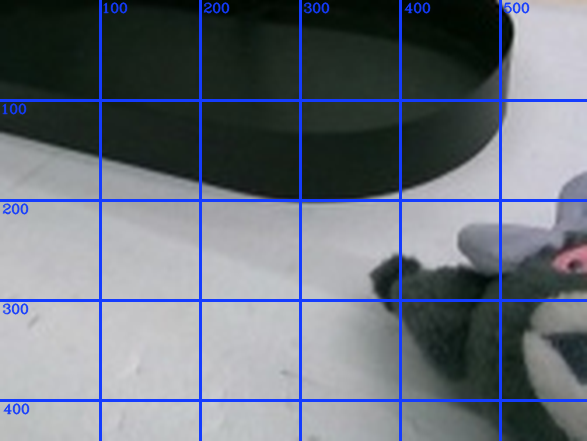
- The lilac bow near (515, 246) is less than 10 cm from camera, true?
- no
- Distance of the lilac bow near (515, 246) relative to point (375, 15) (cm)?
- Around 22.3 cm, point to point.
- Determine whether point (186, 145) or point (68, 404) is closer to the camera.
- That's point (68, 404).
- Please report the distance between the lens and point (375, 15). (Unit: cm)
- Roughly 38.1 cm from the viewpoint.
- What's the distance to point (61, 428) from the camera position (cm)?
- The camera is 20.9 cm from point (61, 428).
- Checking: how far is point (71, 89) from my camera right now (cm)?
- About 35.7 cm.
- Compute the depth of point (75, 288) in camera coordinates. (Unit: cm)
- About 25.1 cm from the camera.
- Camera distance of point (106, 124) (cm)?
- Its depth is about 29.4 cm.
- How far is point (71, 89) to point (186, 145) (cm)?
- My estimate is 10.7 cm.
